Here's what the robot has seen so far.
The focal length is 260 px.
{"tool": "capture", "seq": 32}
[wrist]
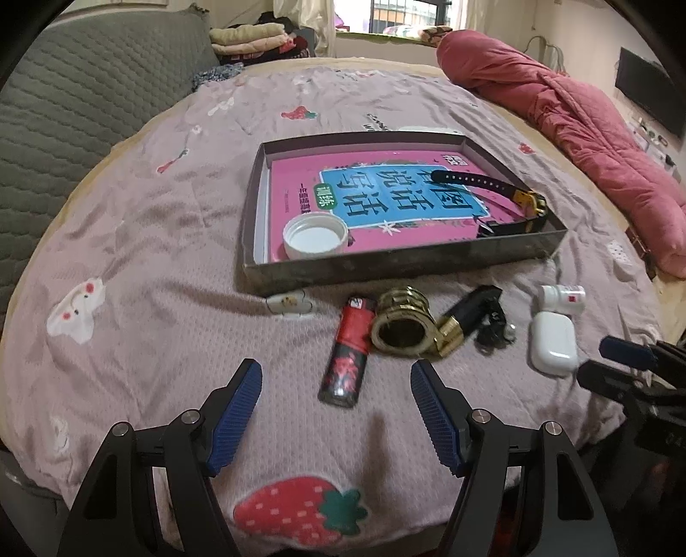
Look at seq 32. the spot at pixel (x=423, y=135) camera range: 31 cm
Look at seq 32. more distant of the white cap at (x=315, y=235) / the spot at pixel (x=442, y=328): The white cap at (x=315, y=235)
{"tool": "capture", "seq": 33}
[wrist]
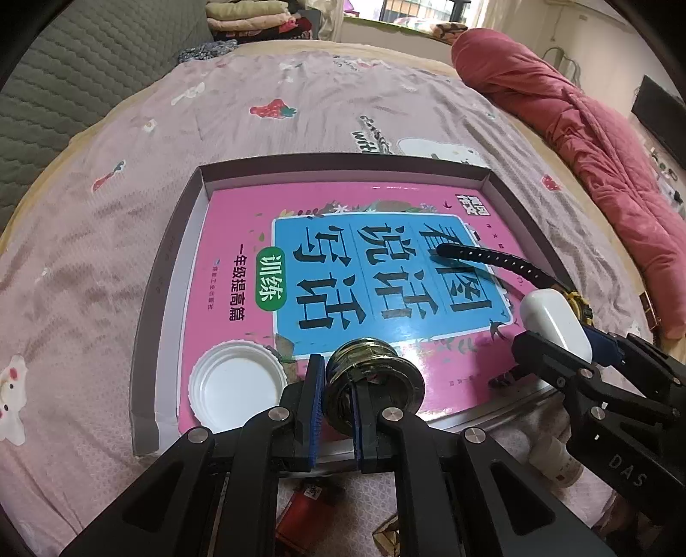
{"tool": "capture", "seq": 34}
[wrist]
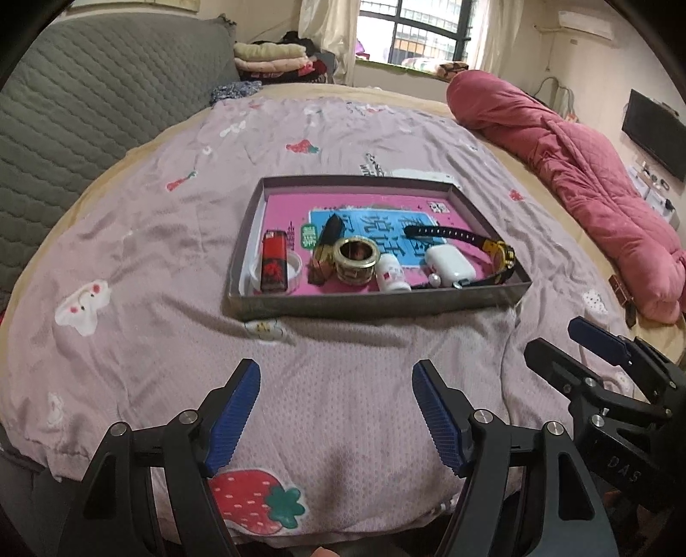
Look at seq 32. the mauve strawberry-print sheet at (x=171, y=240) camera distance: 23 cm
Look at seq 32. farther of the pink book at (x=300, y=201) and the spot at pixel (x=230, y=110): The spot at pixel (x=230, y=110)
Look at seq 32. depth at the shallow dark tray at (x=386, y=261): 18 cm
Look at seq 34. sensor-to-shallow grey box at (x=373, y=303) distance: 21 cm
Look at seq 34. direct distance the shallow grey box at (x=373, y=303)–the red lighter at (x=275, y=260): 9 cm
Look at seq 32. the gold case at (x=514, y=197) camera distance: 23 cm
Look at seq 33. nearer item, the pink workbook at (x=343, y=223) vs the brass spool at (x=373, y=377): The brass spool
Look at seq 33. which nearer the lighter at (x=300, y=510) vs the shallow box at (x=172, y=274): The lighter
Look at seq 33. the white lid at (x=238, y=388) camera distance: 12 cm
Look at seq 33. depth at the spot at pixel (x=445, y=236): 20 cm
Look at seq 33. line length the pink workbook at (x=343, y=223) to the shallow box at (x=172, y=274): 13 cm
